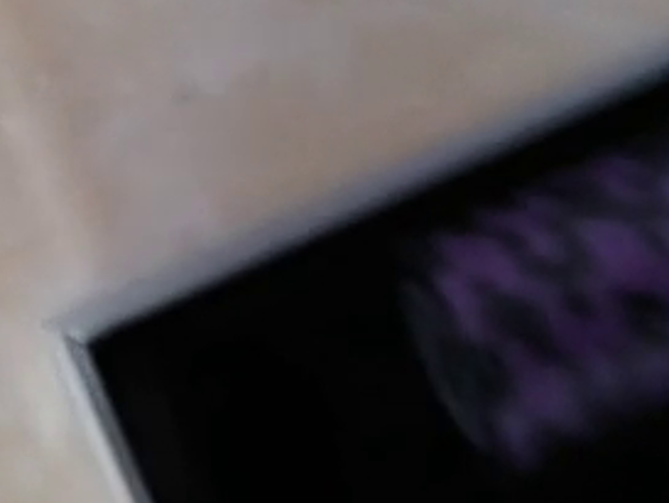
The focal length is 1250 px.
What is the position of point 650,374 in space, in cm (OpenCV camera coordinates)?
(4.3, 1.7, 17.0)

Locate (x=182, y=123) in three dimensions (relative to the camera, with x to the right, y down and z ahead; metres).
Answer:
(-0.025, -0.021, 0.204)

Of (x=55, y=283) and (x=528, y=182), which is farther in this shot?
(x=55, y=283)

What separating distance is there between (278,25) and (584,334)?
0.076 metres

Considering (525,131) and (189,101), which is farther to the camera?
(189,101)

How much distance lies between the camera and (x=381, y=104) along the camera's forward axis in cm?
20.8

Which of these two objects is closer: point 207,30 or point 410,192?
point 410,192

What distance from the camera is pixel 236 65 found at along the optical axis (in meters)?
0.205

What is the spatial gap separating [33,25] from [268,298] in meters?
0.063

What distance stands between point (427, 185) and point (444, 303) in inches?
0.74

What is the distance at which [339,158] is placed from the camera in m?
0.207

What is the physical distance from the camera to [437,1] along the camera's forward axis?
20.9 cm

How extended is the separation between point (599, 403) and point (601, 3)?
7.7 cm

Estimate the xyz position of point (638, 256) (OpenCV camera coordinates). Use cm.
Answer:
(4.1, 0.1, 16.8)

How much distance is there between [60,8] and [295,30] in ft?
0.129

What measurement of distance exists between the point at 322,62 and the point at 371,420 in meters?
0.060

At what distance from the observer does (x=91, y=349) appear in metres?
0.169

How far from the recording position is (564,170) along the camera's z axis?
0.179 metres

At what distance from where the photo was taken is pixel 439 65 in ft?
0.686

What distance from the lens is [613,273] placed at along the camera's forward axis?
0.548 feet

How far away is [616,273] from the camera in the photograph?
16.7 centimetres
